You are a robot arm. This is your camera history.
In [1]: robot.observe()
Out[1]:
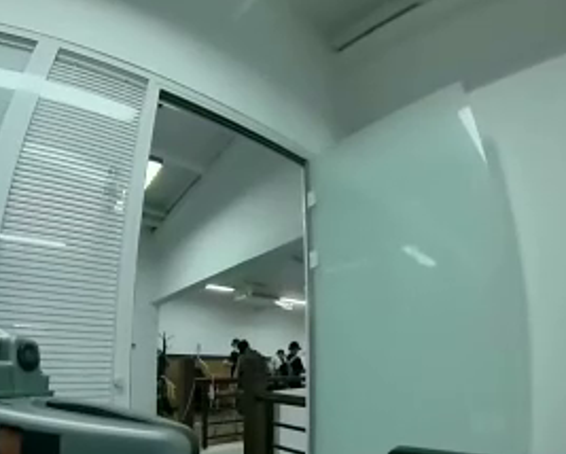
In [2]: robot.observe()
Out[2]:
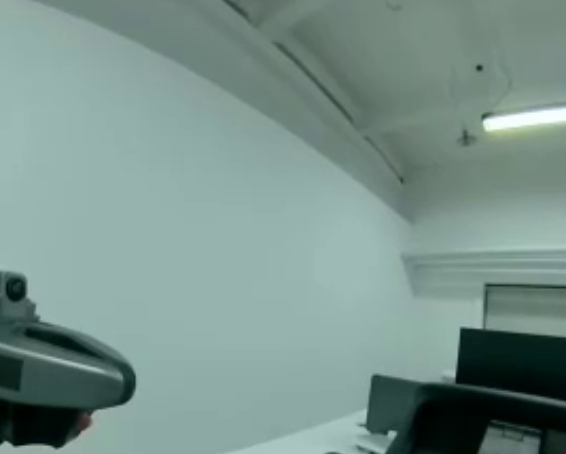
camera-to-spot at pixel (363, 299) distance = 3.28 m
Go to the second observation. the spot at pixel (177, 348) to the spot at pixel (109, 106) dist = 1.37 m
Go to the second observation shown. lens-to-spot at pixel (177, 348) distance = 1.62 m
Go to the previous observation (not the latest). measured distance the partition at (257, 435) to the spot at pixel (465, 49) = 3.29 m
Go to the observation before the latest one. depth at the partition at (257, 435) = 2.23 m
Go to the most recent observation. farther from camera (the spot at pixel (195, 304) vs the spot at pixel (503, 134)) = the spot at pixel (503, 134)
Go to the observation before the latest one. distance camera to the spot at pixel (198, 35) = 1.81 m
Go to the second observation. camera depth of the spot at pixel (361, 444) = 0.99 m
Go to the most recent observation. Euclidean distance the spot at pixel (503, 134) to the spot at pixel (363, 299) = 2.86 m
